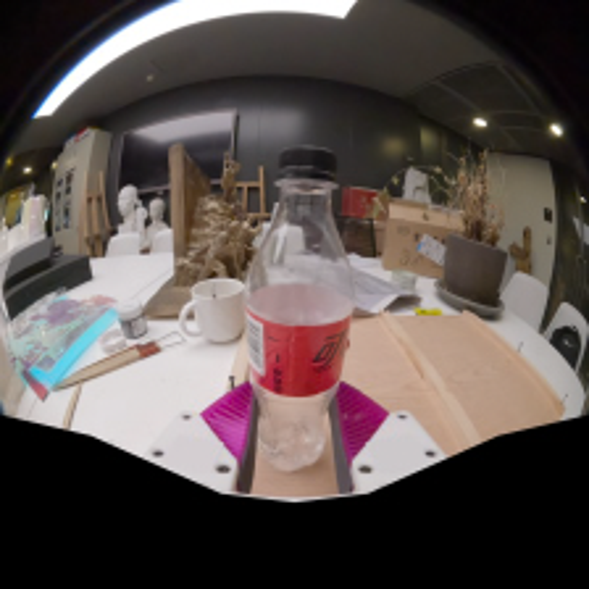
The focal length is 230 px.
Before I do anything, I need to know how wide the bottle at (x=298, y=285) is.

0.045 m

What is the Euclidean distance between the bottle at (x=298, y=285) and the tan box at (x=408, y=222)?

0.859 m

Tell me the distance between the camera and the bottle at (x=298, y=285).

0.088 m

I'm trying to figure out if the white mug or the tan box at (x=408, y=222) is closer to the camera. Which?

The white mug

